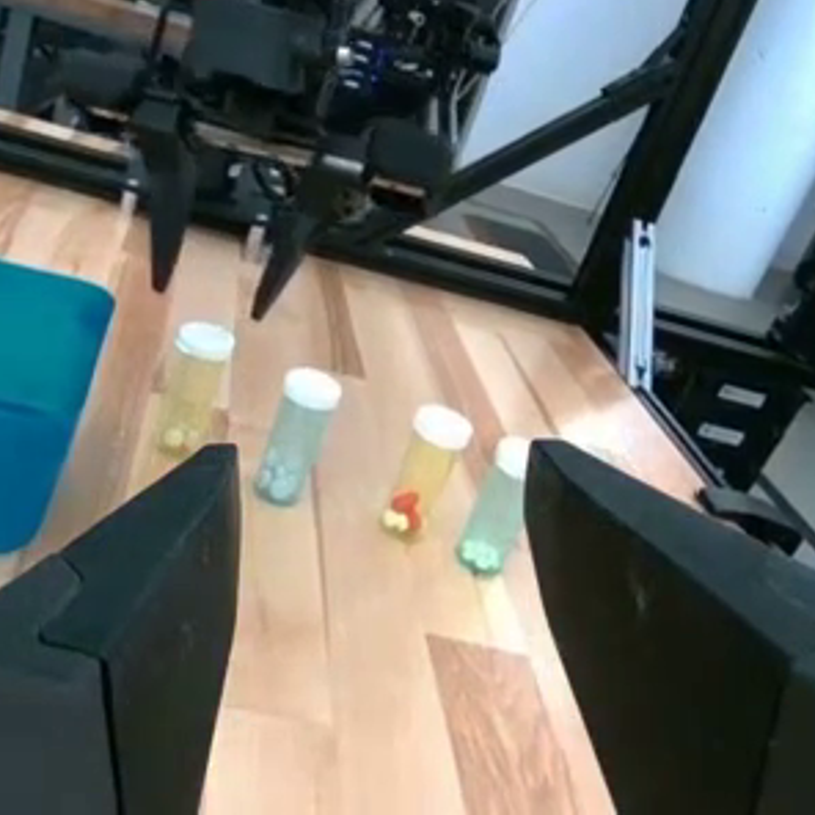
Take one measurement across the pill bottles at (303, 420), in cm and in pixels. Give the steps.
Real span ≈ 6.6 cm
Edge pixels: (281, 502), (317, 369)
Span in pixels = √((317 - 281)² + (502 - 369)²) = 138 px
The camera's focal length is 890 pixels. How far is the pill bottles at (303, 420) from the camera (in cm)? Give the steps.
Depth = focal length · real span / span in pixels = 890 · 6.6 / 138 = 42.6 cm
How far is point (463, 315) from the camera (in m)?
0.749
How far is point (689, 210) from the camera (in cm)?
430.4
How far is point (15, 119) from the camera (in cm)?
86.3
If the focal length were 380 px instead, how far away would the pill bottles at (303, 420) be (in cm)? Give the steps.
Depth = focal length · real span / span in pixels = 380 · 6.6 / 138 = 18.2 cm
